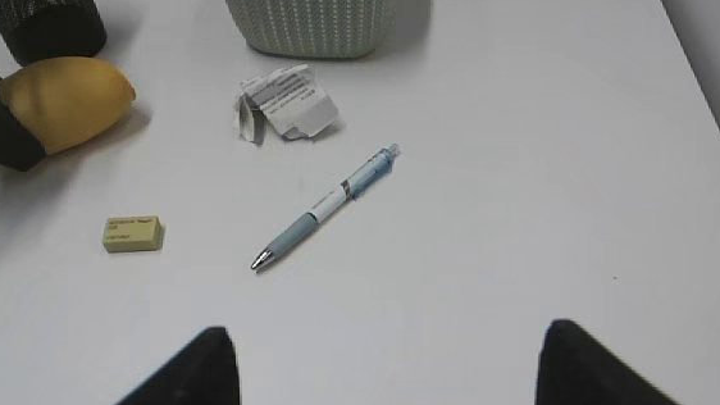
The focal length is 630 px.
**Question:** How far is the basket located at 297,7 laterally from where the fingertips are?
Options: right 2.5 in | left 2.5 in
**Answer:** left 2.5 in

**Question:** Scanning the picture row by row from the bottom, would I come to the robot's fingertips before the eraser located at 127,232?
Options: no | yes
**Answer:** yes

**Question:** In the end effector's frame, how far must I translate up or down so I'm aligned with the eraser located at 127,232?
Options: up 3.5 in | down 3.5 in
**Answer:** down 3.5 in

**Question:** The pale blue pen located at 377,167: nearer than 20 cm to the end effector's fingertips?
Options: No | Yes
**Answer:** No

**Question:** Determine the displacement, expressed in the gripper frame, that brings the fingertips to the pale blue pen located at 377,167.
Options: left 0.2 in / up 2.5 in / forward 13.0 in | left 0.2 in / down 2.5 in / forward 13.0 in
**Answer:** left 0.2 in / down 2.5 in / forward 13.0 in

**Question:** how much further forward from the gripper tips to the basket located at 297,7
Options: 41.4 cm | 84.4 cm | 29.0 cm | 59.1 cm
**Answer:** 41.4 cm

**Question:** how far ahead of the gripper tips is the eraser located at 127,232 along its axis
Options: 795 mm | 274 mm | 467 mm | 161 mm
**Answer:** 274 mm

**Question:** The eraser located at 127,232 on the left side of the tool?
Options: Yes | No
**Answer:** Yes

